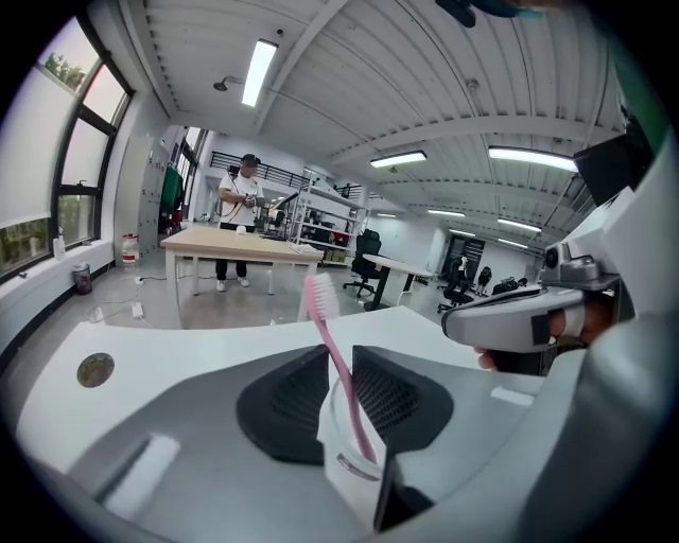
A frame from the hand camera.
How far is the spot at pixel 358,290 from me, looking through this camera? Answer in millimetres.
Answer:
2956 mm
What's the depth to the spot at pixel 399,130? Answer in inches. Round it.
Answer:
80 in
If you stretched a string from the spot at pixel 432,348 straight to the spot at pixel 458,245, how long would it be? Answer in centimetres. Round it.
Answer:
606 cm
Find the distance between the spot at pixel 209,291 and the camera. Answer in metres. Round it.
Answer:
1.56 m
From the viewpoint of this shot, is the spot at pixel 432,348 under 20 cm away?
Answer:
no
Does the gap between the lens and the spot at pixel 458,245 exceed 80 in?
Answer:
yes
